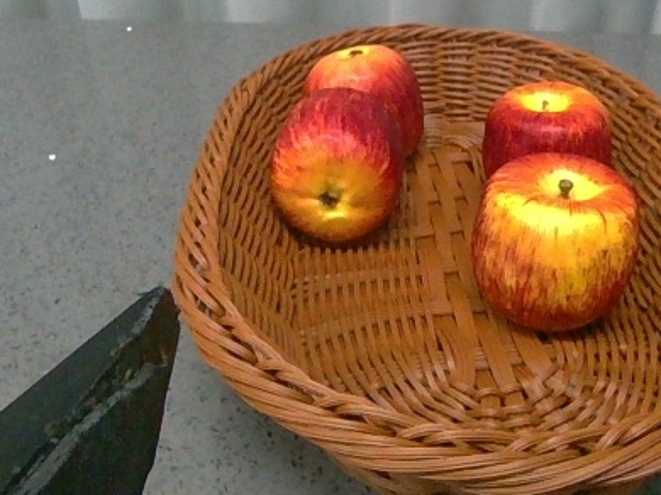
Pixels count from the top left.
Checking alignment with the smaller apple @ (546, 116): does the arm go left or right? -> I'm going with right.
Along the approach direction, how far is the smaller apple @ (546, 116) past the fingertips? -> It's 222 mm.
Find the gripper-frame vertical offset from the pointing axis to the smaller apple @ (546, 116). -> Shift 81 mm down.
